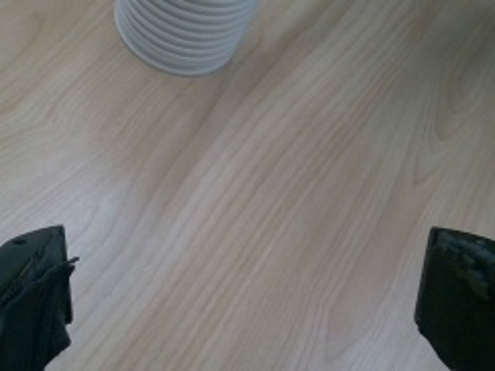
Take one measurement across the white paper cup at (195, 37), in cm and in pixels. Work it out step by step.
Real size ~ 6.4 cm
Opposite edges: (123, 37), (241, 37)
Size in the image = 241 - 123 = 118 px
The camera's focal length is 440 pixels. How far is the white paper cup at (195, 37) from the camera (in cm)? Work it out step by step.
Distance from the camera = focal length * real size / size in the image = 440 * 6.4 / 118 = 23.9 cm
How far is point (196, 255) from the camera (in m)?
0.210
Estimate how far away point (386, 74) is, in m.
0.293
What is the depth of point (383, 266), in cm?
23.8
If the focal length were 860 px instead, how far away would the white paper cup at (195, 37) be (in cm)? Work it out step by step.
Distance from the camera = focal length * real size / size in the image = 860 * 6.4 / 118 = 46.6 cm
